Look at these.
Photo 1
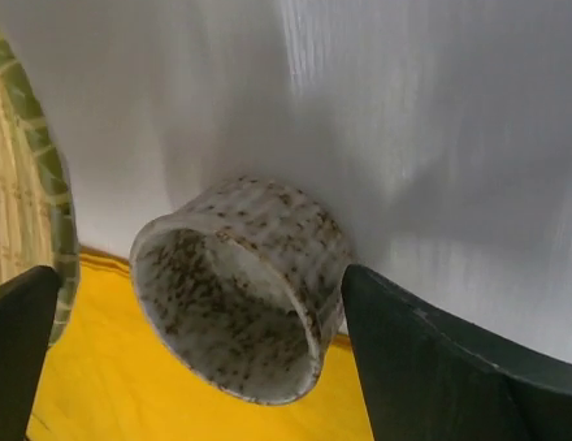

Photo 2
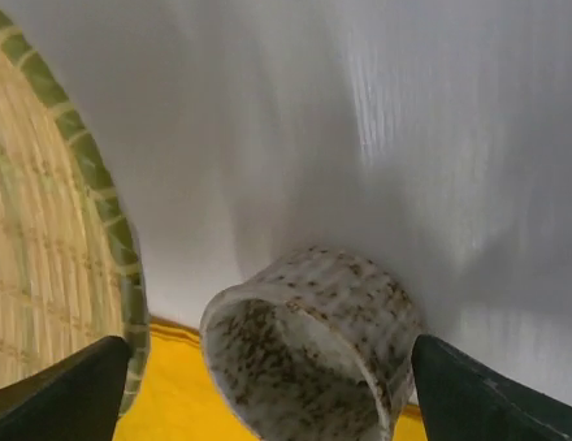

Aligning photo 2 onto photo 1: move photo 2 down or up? up
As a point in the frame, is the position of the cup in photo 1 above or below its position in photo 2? above
